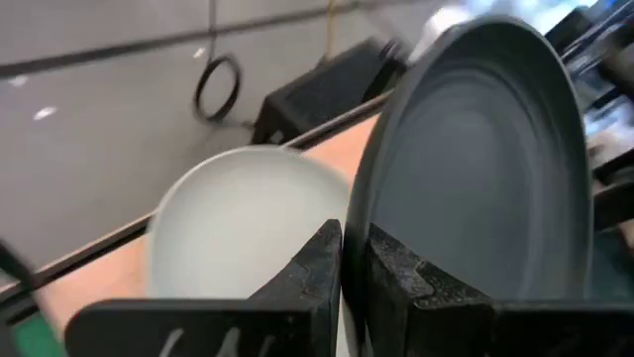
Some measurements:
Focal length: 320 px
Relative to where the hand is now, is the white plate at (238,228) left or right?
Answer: Left
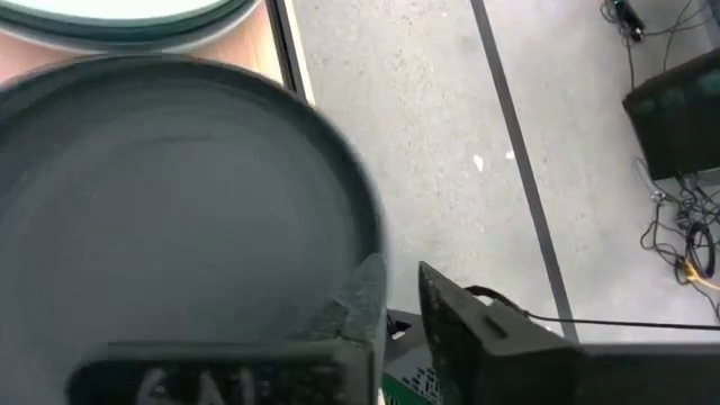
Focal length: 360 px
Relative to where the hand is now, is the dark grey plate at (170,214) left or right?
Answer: Left
